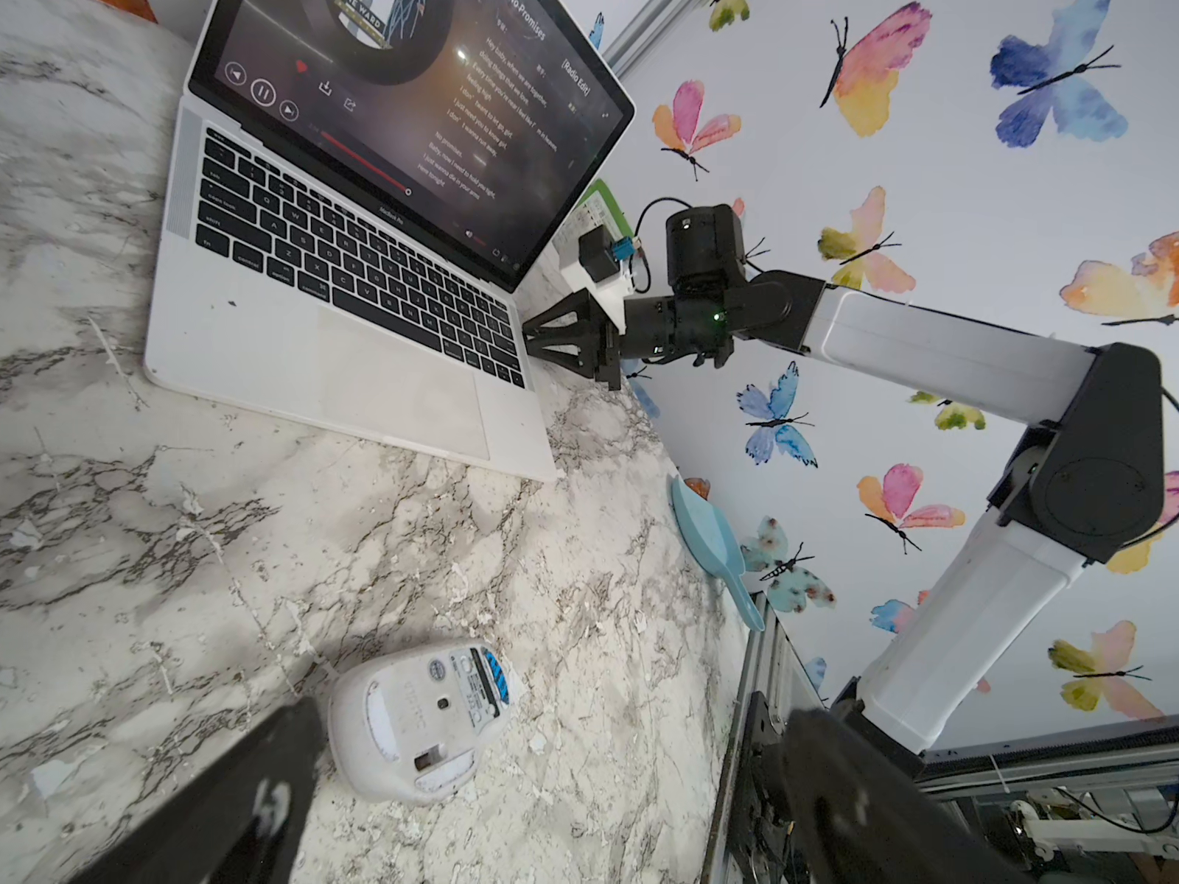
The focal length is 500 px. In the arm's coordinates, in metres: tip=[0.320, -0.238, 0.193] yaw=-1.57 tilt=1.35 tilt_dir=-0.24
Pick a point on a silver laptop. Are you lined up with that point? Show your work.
Silver laptop: pixel (392, 139)
Spot straight below the gripper: (202, 846)
Error right in the image: about -0.074 m (as if seen from straight overhead; perspective puts the point's pixel right of the landing spot)
Error up in the image: about 0.399 m
Image right, in the arm's axes = (cos(yaw), sin(yaw)) = (cos(-1.57), sin(-1.57)) = (0.001, -1.000)
Image up, in the arm's axes = (-sin(yaw), cos(yaw)) = (1.000, 0.001)
Move = error right * image right + error up * image up = -0.074 * (0.001, -1.000) + 0.399 * (1.000, 0.001) = (0.399, 0.074) m
New position = tip + move = (0.320, -0.238) + (0.399, 0.074) = (0.719, -0.164) m
Distance to move = sqrt(0.399^2 + 0.074^2) = 0.406 m
Lined up (within 0.02 m)? 0.406 >= 0.02, so no
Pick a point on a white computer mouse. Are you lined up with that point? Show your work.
White computer mouse: pixel (417, 710)
Spot straight below the gripper: (202, 846)
Error right in the image: about 0.061 m
Error up in the image: about 0.051 m
Image right, in the arm's axes = (cos(yaw), sin(yaw)) = (cos(-1.57), sin(-1.57)) = (0.001, -1.000)
Image up, in the arm's axes = (-sin(yaw), cos(yaw)) = (1.000, 0.001)
Move = error right * image right + error up * image up = 0.061 * (0.001, -1.000) + 0.051 * (1.000, 0.001) = (0.051, -0.061) m
New position = tip + move = (0.320, -0.238) + (0.051, -0.061) = (0.371, -0.299) m
Distance to move = sqrt(0.051^2 + (-0.061)^2) = 0.080 m
Lined up (within 0.02 m)? 0.080 >= 0.02, so no
